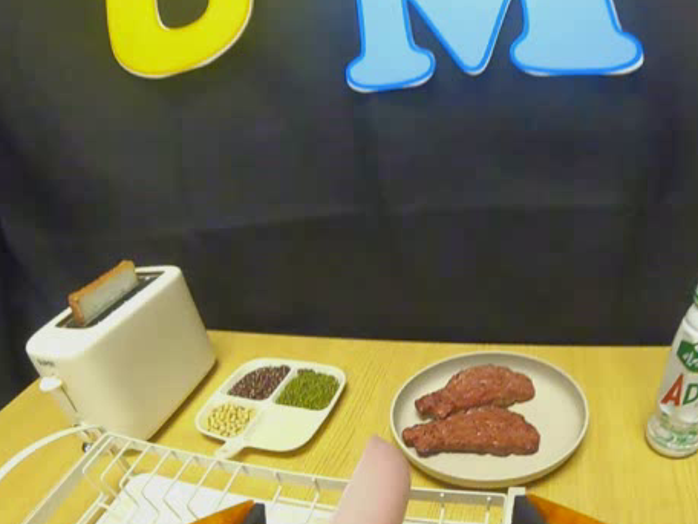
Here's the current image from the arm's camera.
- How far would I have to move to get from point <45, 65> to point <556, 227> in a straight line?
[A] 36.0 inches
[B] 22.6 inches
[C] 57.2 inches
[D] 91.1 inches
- A
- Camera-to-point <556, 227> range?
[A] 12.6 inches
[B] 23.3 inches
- B
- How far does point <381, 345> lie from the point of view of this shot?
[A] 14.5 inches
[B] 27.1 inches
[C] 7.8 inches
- B
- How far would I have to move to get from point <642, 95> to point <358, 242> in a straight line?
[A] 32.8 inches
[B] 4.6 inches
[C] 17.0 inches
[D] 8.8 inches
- C
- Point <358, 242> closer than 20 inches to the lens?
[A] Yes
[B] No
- B
